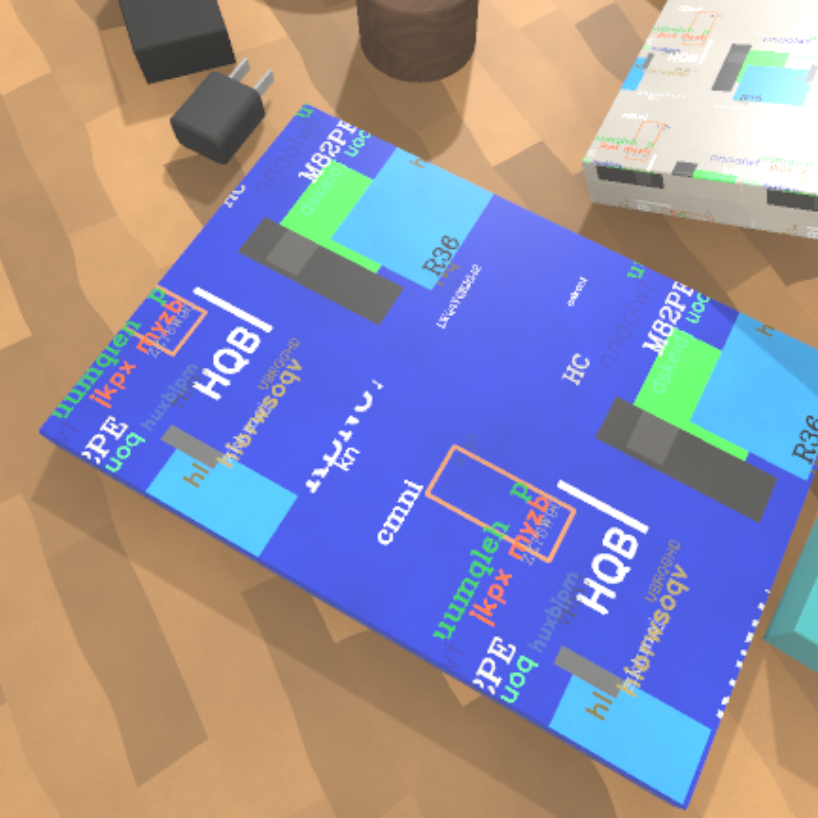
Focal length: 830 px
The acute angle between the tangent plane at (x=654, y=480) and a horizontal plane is 0°.
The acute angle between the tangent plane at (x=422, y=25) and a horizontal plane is 90°.
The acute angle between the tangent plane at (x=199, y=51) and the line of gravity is 0°.
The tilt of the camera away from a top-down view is 20°.
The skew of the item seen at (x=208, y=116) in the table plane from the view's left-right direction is 61°.
